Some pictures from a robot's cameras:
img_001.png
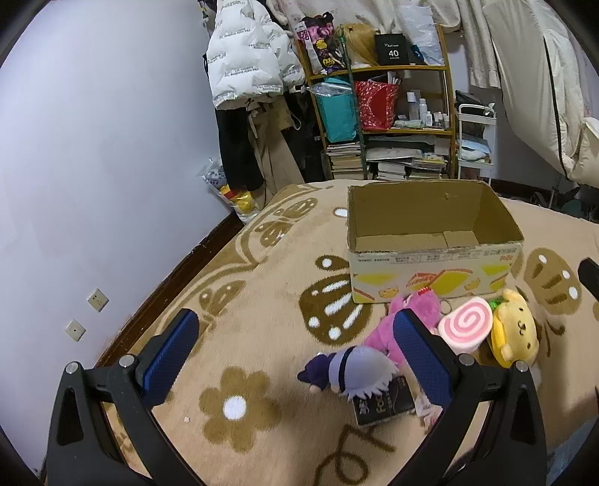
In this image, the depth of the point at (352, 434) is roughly 185 mm.
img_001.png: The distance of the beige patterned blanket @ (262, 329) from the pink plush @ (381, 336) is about 171 mm.
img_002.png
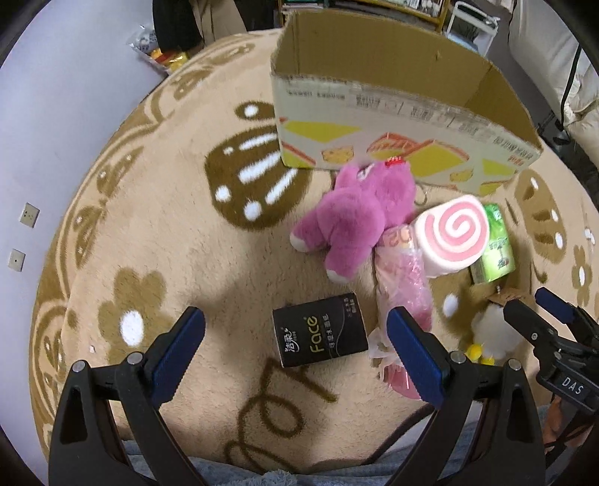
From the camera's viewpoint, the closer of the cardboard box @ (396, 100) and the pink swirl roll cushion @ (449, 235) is the cardboard box.
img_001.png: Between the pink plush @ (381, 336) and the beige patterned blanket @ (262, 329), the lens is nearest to the pink plush.
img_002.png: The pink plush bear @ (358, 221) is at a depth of 159 mm.
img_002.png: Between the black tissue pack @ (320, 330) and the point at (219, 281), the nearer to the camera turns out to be the black tissue pack @ (320, 330).
